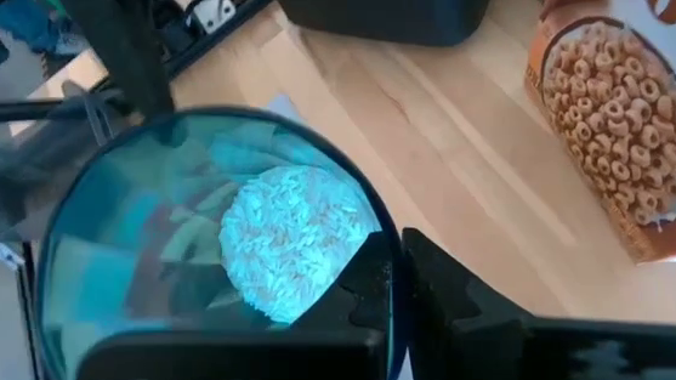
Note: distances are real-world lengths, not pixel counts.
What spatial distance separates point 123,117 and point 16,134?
14.3cm

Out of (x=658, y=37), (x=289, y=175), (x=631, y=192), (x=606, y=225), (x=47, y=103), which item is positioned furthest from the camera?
(x=47, y=103)

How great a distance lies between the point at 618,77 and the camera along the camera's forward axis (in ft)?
0.865

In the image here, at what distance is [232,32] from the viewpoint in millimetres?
562

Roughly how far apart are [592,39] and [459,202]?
17.3cm

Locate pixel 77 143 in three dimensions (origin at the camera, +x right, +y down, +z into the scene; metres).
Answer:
(-0.372, -0.066, 0.563)

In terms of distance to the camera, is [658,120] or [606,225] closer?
[658,120]

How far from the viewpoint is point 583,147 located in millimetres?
332

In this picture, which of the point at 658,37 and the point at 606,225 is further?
the point at 606,225

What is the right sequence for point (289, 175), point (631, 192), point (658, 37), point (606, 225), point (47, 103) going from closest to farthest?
1. point (289, 175)
2. point (658, 37)
3. point (631, 192)
4. point (606, 225)
5. point (47, 103)

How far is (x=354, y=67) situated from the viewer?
18.64 inches

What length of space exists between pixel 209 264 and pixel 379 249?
69 mm

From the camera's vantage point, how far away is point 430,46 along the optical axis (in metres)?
0.448

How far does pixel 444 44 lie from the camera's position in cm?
41.5

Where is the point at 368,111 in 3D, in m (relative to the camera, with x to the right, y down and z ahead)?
(0.035, -0.090, 0.448)

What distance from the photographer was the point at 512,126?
1.276 feet

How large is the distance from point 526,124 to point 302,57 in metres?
0.282

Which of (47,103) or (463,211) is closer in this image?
(463,211)

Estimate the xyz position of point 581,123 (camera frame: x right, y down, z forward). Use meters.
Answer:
(0.201, -0.055, 0.316)

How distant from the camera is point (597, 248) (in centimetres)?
33.1

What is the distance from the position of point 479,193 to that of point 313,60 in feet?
0.876

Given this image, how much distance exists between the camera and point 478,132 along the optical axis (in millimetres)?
397

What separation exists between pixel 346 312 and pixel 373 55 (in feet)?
1.472
